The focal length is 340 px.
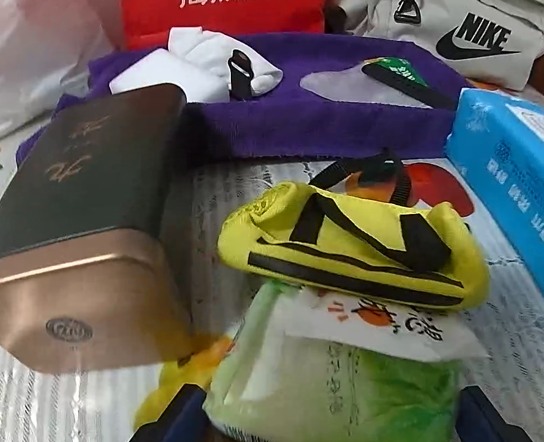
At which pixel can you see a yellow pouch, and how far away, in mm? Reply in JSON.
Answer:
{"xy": [354, 243], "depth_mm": 137}

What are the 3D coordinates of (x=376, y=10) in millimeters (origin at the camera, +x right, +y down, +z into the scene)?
(111, -268, 355)

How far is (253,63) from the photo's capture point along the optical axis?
0.292m

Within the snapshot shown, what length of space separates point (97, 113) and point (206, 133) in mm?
64

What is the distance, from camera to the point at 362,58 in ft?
1.152

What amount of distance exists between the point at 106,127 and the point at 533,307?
0.219 meters

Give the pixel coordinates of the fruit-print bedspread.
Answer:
(1, 411)

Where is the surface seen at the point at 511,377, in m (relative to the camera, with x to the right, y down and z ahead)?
(0.101, 0.063, 0.108)

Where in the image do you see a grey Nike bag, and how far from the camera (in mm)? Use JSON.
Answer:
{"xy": [455, 25], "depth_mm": 335}

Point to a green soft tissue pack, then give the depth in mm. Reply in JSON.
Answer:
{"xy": [365, 389], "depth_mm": 84}

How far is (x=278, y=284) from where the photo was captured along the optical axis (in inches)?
4.54

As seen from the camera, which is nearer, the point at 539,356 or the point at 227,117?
the point at 539,356

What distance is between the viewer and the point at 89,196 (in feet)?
0.323

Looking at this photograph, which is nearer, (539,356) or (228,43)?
(539,356)

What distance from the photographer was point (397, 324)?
97 millimetres

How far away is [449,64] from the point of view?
37.2cm

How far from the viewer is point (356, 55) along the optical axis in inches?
13.85

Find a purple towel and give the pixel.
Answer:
(314, 98)

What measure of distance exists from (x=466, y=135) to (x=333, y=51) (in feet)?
0.703

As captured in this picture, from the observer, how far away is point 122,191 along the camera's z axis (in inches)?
3.90

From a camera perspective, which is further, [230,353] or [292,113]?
[292,113]

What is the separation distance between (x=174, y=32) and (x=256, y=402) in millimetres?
325
